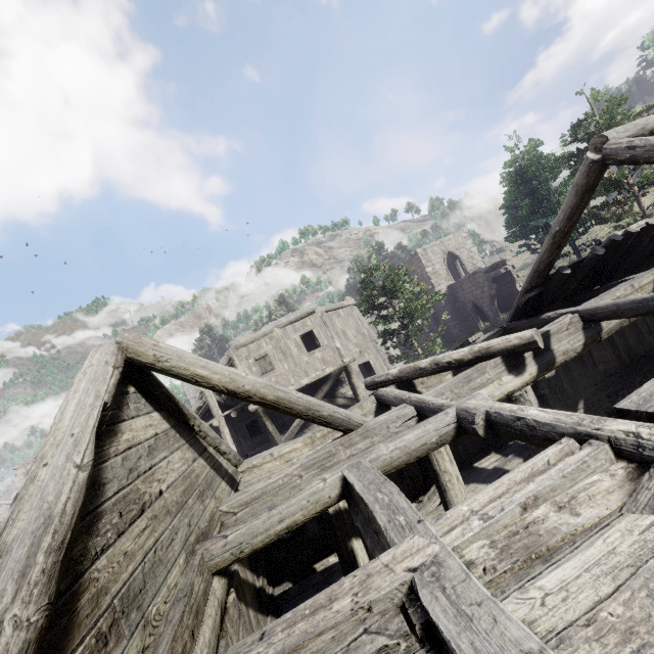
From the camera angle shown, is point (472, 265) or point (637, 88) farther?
point (637, 88)

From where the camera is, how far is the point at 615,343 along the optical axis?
34.7 feet

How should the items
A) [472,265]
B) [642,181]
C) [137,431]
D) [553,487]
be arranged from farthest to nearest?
[472,265] → [642,181] → [137,431] → [553,487]

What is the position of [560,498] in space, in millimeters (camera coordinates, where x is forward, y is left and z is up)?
(2615, -1867, -1369)

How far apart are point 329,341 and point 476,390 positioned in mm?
9112

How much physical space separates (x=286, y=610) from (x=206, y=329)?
70.0 metres

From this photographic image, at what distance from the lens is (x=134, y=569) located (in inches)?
124

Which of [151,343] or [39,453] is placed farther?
[151,343]

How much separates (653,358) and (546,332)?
671 cm

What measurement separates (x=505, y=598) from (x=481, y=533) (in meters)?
0.48

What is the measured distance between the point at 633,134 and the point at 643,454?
22.0 ft

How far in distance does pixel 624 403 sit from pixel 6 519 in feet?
17.2

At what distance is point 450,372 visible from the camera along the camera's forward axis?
9.55 metres

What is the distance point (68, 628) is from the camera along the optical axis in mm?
2287

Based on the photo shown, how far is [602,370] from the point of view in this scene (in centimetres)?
1045

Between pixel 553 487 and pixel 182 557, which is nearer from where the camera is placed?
pixel 553 487

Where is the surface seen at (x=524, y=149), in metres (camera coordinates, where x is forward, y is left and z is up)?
(22.23, -13.44, 12.06)

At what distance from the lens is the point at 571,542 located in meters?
2.27

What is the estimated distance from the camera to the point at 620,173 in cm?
1306

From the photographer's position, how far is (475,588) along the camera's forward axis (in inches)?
83.0

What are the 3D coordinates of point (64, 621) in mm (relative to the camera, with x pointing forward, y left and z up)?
(2283, 1830, -2058)

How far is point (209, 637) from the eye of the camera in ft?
11.6

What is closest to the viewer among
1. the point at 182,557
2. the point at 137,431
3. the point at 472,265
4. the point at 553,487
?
the point at 553,487
